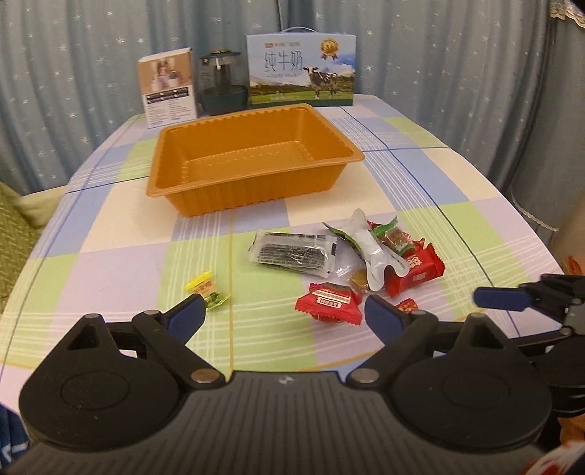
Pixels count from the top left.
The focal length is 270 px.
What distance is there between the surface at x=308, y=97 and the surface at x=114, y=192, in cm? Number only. 50.4
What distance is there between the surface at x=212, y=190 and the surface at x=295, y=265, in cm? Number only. 13.3
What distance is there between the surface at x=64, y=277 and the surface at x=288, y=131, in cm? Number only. 43.0
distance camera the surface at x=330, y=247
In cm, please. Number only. 27.6
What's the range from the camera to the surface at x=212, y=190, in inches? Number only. 12.2
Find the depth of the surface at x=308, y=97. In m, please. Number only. 0.637
